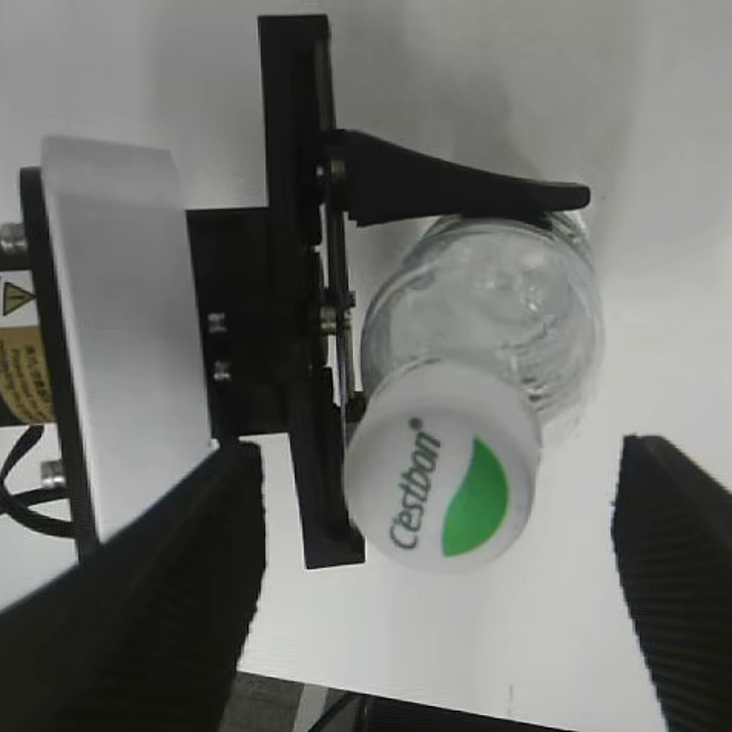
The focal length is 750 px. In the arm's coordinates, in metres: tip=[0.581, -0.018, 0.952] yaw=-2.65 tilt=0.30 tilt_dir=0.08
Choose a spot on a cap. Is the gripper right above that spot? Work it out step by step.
Cap: pixel (441, 484)
Spot straight below the gripper: (447, 483)
Error right in the image ~ -0.001 m
Error up in the image ~ 0.000 m
Image right, in the arm's axes = (cos(yaw), sin(yaw)) = (cos(-2.65), sin(-2.65)) = (-0.882, -0.472)
Image up, in the arm's axes = (-sin(yaw), cos(yaw)) = (0.472, -0.882)
Move = error right * image right + error up * image up = -0.001 * (-0.882, -0.472) + 0.000 * (0.472, -0.882) = (0.001, 0.000) m
Target = tip + move = (0.581, -0.018) + (0.001, 0.000) = (0.582, -0.018) m
Length of the move = sqrt(0.001**2 + 0.000**2) = 0.001 m
Lined up (within 0.02 m)? 0.001 < 0.02, so yes
